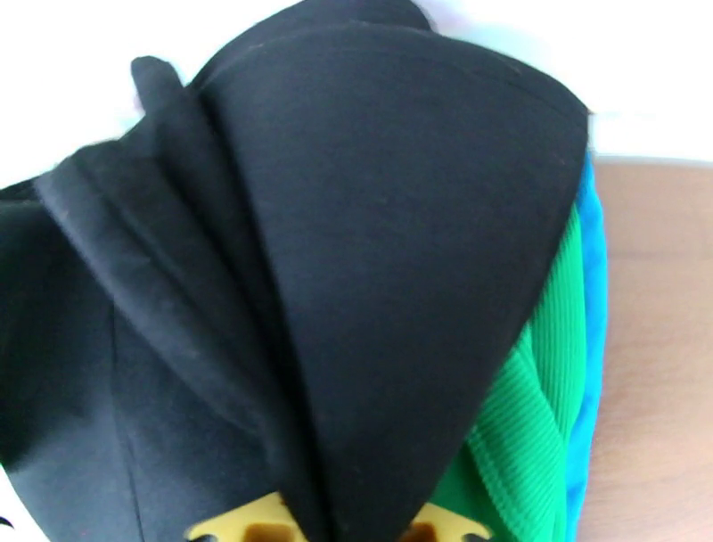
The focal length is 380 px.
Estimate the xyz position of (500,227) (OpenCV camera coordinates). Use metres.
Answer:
(0.040, -0.018, 0.091)

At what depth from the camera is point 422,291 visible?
0.087m

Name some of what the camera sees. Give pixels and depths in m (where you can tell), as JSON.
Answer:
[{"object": "green garment", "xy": [517, 419], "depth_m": 0.093}, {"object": "blue garment", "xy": [588, 312]}]

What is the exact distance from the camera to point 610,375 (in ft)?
0.355

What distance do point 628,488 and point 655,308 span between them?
0.070 m

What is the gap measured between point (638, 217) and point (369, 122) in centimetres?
11.4

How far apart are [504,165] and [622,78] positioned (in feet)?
0.333

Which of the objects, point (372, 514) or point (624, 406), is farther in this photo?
point (624, 406)

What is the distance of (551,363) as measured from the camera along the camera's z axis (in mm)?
101

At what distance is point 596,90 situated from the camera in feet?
0.389

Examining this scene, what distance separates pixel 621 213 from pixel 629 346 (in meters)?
0.053

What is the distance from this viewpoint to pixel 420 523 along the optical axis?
0.221 feet

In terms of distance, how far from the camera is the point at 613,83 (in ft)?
0.363

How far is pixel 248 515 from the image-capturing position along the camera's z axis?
68 mm

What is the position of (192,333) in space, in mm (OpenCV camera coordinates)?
(-41, 10, 94)

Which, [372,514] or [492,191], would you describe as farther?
[492,191]

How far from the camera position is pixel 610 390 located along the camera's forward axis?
0.352 ft

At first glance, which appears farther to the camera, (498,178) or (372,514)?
(498,178)
